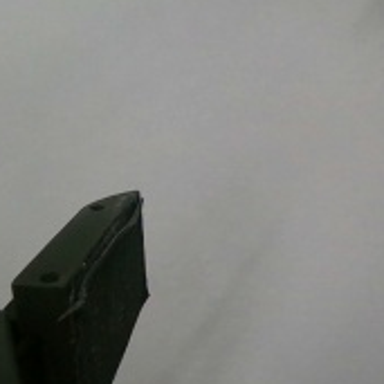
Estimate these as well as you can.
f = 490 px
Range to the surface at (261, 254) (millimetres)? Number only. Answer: 183
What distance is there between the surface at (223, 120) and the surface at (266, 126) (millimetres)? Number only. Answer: 18
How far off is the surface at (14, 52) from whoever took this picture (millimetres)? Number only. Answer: 218
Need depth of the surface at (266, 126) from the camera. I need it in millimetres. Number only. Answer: 208
